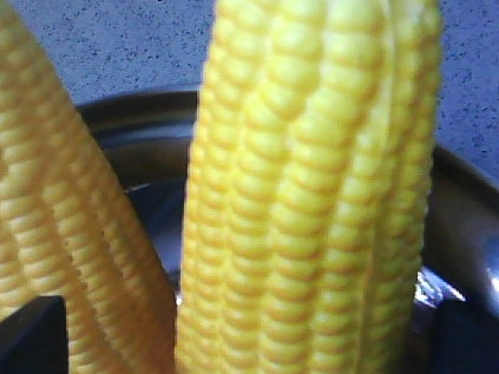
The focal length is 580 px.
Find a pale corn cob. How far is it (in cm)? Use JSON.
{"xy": [308, 184], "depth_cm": 9.3}
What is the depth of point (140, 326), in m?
0.142
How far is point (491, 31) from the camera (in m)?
0.317
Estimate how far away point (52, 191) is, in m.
0.123
